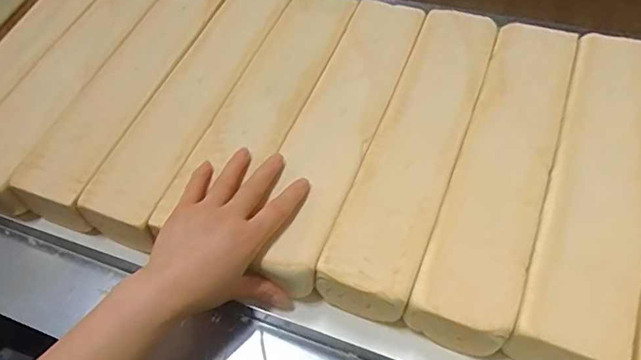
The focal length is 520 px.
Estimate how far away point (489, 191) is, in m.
0.449
